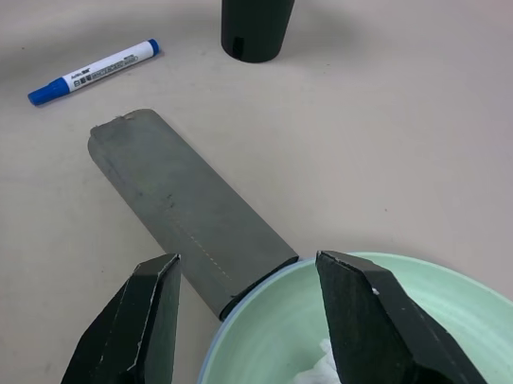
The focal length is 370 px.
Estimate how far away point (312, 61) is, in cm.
28.5
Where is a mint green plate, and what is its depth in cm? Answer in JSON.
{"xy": [272, 352], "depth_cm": 14.2}
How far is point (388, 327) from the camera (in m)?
0.063
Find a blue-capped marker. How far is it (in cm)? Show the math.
Pixel: (79, 79)
Endpoints: (30, 100), (157, 44)
Size in pixels = sqrt((157 - 30)**2 + (100 - 44)**2) = 139 px
True size ~ 9.8 cm
Distance from the camera = focal length * true size / size in pixels = 370 * 9.8 / 139 = 26.1 cm
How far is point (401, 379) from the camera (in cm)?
5.9
